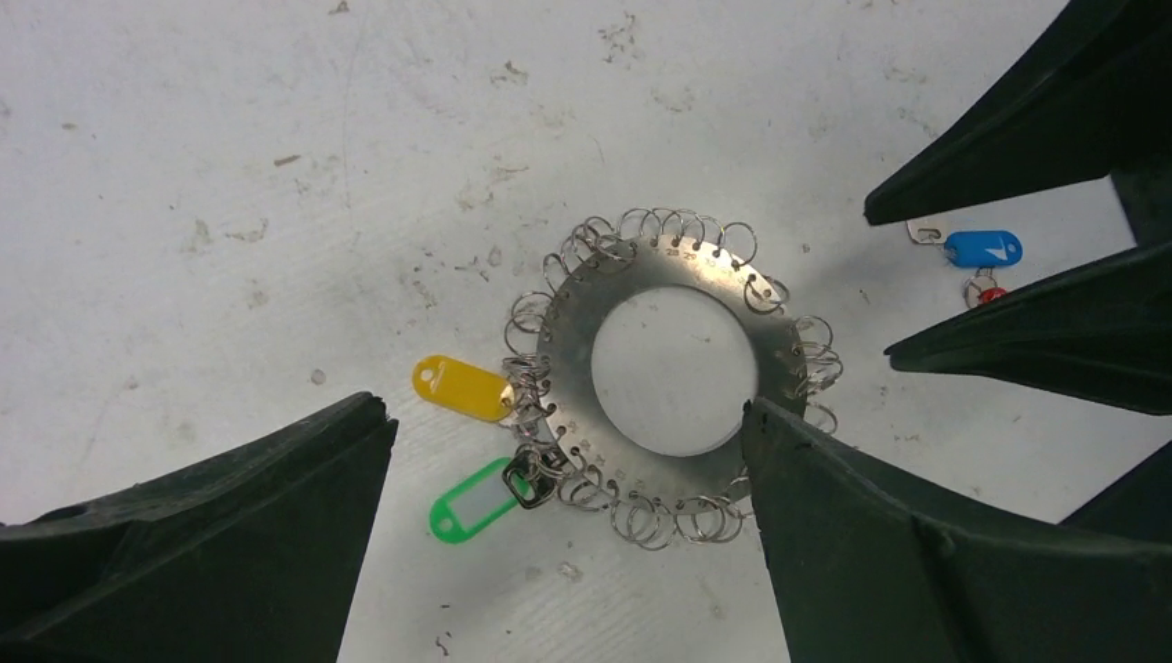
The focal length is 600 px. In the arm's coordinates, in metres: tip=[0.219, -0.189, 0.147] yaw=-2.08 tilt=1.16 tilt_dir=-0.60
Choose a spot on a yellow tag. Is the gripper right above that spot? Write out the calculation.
Yellow tag: pixel (458, 386)
Spot straight below the gripper: (520, 449)
Offset right in the image ≈ -0.030 m
Offset up in the image ≈ 0.029 m
Image right, in the arm's axes = (cos(yaw), sin(yaw)) = (cos(-2.08), sin(-2.08)) = (-0.487, -0.873)
Image up, in the arm's axes = (-sin(yaw), cos(yaw)) = (0.873, -0.487)
Move = offset right × image right + offset up × image up = -0.030 × (-0.487, -0.873) + 0.029 × (0.873, -0.487) = (0.040, 0.012) m
Target = tip + move = (0.219, -0.189) + (0.040, 0.012) = (0.259, -0.177) m
Distance to move = √(0.040² + 0.012²) = 0.042 m
Lined up (within 0.02 m)? 0.042 ≥ 0.02, so no
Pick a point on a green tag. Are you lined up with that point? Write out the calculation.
Green tag: pixel (477, 500)
Spot straight below the gripper: (520, 449)
Offset right in the image ≈ -0.018 m
Offset up in the image ≈ -0.023 m
Image right, in the arm's axes = (cos(yaw), sin(yaw)) = (cos(-2.08), sin(-2.08)) = (-0.487, -0.873)
Image up, in the arm's axes = (-sin(yaw), cos(yaw)) = (0.873, -0.487)
Move = offset right × image right + offset up × image up = -0.018 × (-0.487, -0.873) + (-0.023) × (0.873, -0.487) = (-0.011, 0.027) m
Target = tip + move = (0.219, -0.189) + (-0.011, 0.027) = (0.208, -0.162) m
Distance to move = √((-0.011)² + 0.027²) = 0.029 m
Lined up (within 0.02 m)? 0.029 ≥ 0.02, so no
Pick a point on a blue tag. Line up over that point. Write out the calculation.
Blue tag: pixel (975, 247)
Spot straight below the gripper: (520, 449)
Offset right in the image ≈ 0.258 m
Offset up in the image ≈ 0.119 m
Image right, in the arm's axes = (cos(yaw), sin(yaw)) = (cos(-2.08), sin(-2.08)) = (-0.487, -0.873)
Image up, in the arm's axes = (-sin(yaw), cos(yaw)) = (0.873, -0.487)
Move = offset right × image right + offset up × image up = 0.258 × (-0.487, -0.873) + 0.119 × (0.873, -0.487) = (-0.022, -0.283) m
Target = tip + move = (0.219, -0.189) + (-0.022, -0.283) = (0.197, -0.472) m
Distance to move = √((-0.022)² + (-0.283)²) = 0.284 m
Lined up before moving (within 0.02 m)? 0.284 ≥ 0.02, so no
